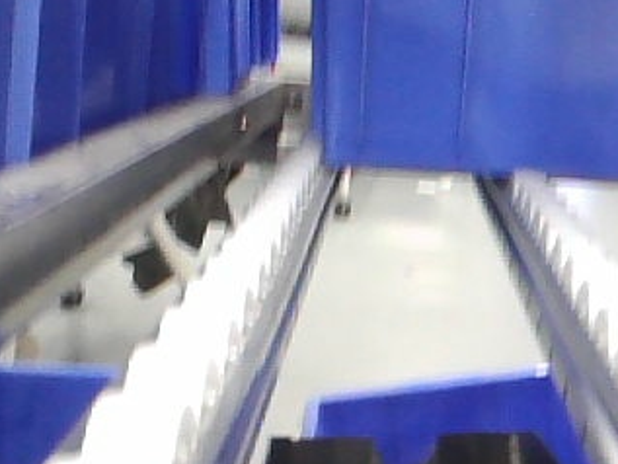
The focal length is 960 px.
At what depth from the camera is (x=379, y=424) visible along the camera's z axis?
3.729 feet

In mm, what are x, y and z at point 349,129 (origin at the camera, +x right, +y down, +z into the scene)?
(28, -69, 647)

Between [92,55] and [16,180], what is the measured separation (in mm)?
199

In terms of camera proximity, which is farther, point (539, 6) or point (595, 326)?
point (539, 6)

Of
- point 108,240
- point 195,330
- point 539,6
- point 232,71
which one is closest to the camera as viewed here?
point 195,330

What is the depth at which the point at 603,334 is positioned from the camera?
36.0cm

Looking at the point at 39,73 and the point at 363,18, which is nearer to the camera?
the point at 39,73

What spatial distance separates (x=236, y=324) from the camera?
1.136 ft

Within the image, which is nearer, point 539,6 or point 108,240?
point 108,240

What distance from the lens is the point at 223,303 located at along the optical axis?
35.9cm

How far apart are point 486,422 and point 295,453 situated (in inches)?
40.96

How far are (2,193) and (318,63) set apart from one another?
1.034 ft

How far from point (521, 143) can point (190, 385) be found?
0.401 metres

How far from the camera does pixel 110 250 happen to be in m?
0.437

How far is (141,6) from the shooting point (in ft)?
2.275

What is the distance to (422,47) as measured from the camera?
62.0cm

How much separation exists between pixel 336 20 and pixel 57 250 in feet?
1.008

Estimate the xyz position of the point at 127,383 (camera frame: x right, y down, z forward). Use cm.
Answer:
(-5.2, 4.3, 28.2)

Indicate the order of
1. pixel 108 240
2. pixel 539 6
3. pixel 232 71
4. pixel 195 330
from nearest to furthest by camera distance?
pixel 195 330 < pixel 108 240 < pixel 539 6 < pixel 232 71

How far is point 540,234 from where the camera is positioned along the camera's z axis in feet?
1.677

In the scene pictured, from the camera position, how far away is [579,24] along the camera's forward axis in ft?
1.962

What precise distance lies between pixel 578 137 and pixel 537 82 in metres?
0.046

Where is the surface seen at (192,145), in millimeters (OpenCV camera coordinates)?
(-79, -59, 668)
